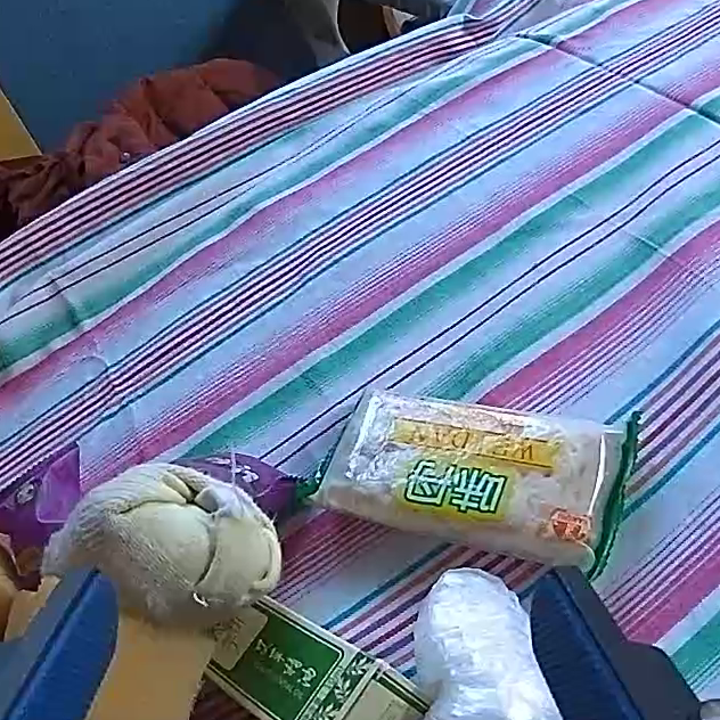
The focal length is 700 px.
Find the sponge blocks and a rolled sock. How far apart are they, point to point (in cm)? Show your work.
Sponge blocks: pixel (121, 713), depth ≈ 16.2 cm
Rolled sock: pixel (182, 532), depth ≈ 17.6 cm
Offset across the image ≈ 5.0 cm
Depth offset = 17.6 - 16.2 = 1.4 cm
Straight-line distance = √(offset across the image² + depth offset²) = √(5.0² + 1.4²) = 5.2 cm
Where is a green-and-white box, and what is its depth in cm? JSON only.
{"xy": [325, 686], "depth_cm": 16.6}
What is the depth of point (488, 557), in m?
0.219
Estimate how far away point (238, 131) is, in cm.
43.0
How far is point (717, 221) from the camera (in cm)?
26.7
